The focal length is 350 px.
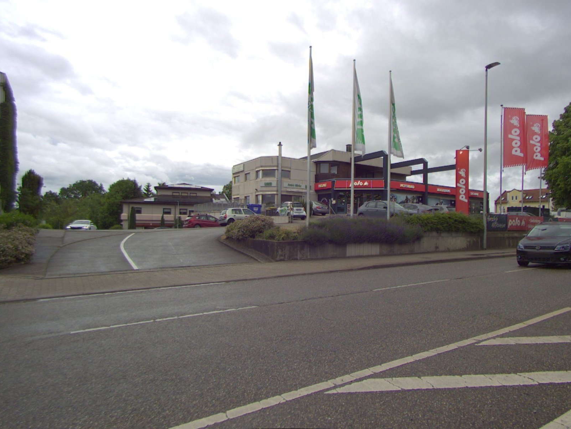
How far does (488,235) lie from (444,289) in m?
15.7

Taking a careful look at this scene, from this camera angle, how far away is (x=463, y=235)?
19.6 metres

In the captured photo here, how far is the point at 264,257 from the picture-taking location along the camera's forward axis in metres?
12.9

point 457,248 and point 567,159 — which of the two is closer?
point 457,248

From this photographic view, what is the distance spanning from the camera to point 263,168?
46.7 m

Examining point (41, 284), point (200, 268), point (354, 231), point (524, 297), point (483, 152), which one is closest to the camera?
point (524, 297)

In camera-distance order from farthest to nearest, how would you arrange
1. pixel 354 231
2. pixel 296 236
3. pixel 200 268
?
pixel 354 231, pixel 296 236, pixel 200 268

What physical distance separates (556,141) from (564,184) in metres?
5.26

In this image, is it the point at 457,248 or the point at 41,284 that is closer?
the point at 41,284

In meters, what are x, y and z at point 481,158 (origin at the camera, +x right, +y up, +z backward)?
(11.43, 3.13, -20.30)

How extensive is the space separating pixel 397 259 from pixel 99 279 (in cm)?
1018

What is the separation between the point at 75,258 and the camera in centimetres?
1153

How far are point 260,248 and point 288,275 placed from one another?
382 cm

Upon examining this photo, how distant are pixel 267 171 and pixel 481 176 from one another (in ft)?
95.5

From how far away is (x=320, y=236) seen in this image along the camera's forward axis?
13945 millimetres

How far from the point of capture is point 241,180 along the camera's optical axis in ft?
149

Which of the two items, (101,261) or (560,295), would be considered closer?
(560,295)

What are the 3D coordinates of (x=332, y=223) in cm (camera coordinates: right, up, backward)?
(194, -36, -1457)

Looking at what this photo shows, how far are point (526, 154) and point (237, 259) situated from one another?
23192mm

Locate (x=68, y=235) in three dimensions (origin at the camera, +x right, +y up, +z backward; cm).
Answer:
(-981, -90, -1602)

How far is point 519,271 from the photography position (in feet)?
33.8

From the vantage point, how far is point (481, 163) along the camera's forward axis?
20.3 metres

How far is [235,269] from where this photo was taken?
10801 millimetres
